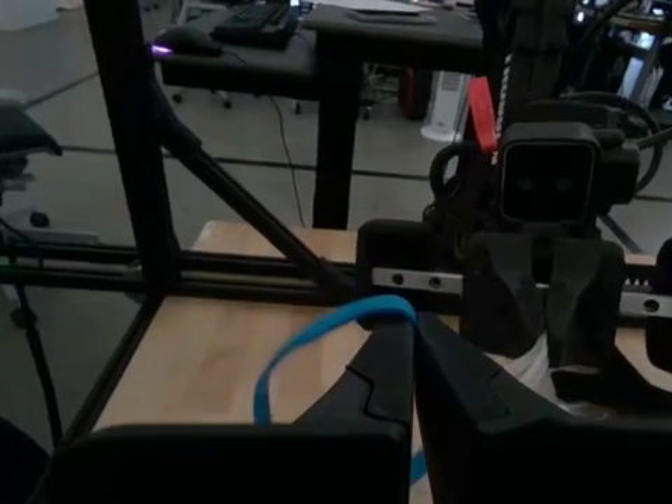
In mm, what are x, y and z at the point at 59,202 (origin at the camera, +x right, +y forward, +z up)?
(-1310, 2231, 236)

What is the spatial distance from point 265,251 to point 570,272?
0.517 m

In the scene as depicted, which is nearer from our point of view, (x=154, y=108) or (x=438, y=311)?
(x=438, y=311)

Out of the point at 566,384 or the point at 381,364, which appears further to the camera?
the point at 566,384

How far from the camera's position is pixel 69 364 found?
1374 mm

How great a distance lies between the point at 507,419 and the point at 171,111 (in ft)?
1.584

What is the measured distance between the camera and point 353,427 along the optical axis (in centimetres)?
3.6

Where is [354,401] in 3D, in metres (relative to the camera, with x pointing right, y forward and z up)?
(0.003, 0.064, -0.021)

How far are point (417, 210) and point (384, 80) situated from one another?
79.95 inches

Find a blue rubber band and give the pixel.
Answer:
(318, 343)

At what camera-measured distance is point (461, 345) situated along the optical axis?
0.083 metres

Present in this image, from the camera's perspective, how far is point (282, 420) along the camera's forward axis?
1.462 feet

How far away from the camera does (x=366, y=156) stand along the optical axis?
2892mm

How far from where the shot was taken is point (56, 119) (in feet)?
10.100

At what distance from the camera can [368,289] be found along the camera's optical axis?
25.8 cm

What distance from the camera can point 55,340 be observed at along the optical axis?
1443 mm

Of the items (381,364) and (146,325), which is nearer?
(381,364)

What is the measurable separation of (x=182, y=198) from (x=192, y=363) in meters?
1.939
